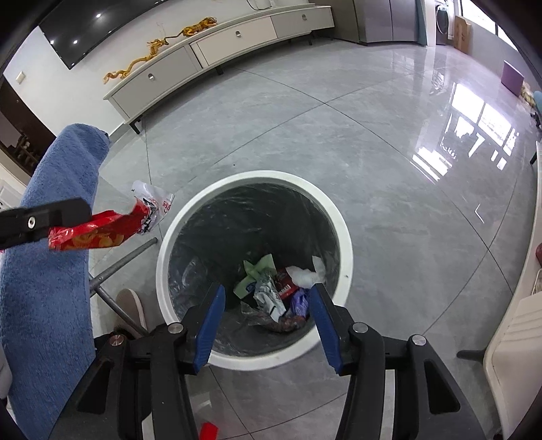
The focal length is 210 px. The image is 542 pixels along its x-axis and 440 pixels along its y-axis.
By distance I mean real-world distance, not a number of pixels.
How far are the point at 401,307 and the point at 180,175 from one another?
2.734 feet

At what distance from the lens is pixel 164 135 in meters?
0.952

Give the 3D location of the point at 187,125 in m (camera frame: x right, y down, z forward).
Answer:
(-0.419, -0.580, 0.919)

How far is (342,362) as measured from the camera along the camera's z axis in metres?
0.063

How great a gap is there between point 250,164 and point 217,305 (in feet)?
2.016

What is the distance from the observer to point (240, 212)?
1.085 ft

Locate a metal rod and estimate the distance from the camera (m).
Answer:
(118, 266), 0.395 m

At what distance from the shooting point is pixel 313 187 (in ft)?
0.795

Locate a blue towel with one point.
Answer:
(50, 270)

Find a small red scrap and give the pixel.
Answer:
[208,431]

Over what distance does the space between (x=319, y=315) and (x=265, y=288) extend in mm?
253

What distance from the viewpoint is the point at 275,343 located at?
25.0cm

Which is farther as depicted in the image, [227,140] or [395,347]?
[227,140]

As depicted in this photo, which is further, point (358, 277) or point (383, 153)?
point (383, 153)

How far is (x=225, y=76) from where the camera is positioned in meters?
1.124

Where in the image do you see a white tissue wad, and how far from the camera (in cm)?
[306,276], 32.9 cm

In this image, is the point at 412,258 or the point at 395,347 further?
the point at 412,258

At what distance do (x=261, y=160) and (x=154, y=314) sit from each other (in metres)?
0.588

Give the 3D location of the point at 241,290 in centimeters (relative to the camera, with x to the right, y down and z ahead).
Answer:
(-5.1, 10.6, 38.8)

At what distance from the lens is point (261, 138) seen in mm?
702

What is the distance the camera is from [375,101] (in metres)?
0.656
